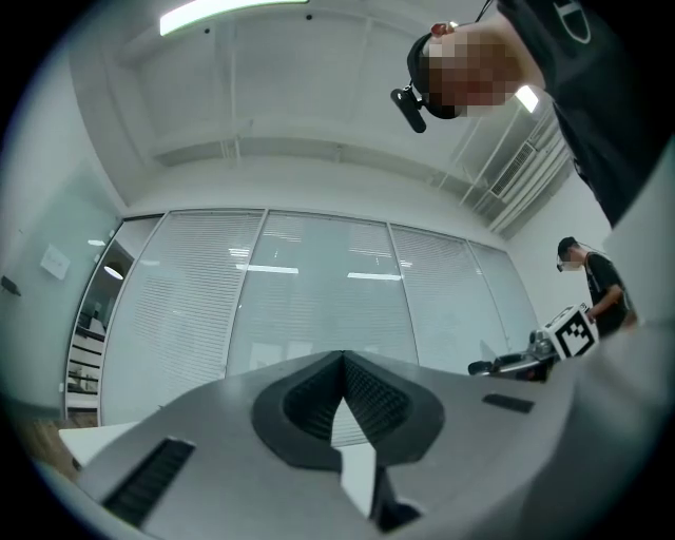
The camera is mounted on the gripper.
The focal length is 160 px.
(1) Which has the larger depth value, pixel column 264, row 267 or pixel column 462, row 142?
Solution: Pixel column 462, row 142.
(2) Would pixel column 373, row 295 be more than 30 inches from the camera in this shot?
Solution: Yes.
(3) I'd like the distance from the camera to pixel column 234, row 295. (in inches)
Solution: About 34.0 inches.
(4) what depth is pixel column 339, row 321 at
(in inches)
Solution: About 35.6 inches.
